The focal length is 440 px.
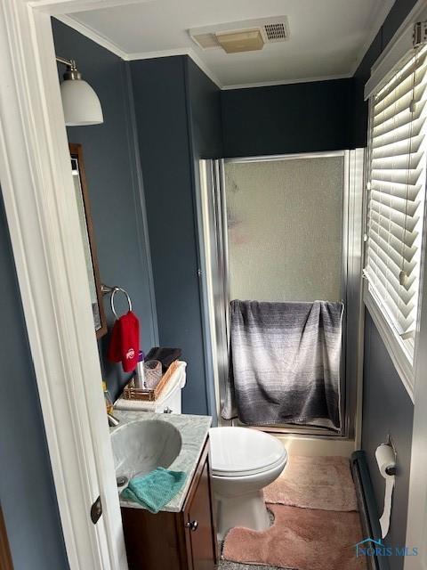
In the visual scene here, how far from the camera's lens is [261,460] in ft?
6.79

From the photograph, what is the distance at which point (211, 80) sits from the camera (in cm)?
257

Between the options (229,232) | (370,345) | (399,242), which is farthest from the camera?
(229,232)

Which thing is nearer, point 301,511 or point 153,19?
point 153,19

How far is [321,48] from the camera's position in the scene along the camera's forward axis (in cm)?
215

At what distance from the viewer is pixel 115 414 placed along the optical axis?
1.77 m

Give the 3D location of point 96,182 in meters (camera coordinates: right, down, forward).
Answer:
(-0.48, -0.42, 1.80)

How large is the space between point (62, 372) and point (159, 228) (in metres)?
1.45

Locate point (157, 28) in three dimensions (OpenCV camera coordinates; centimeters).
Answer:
(-22, -101, 173)

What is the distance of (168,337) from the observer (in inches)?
96.6

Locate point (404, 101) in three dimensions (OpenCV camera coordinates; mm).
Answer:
(619, -593, 1431)

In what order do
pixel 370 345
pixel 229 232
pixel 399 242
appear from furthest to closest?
pixel 229 232
pixel 370 345
pixel 399 242

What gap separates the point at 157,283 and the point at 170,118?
0.84 meters

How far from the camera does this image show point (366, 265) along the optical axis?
86.7 inches

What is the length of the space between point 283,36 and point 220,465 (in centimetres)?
194

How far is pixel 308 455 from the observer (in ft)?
9.01

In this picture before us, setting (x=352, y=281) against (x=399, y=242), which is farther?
(x=352, y=281)

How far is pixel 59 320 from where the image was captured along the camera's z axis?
90cm

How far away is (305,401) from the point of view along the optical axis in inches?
105

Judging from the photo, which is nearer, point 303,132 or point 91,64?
point 91,64

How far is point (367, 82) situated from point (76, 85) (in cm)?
129

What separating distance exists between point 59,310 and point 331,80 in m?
2.51

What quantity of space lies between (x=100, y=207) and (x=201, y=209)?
0.64 metres
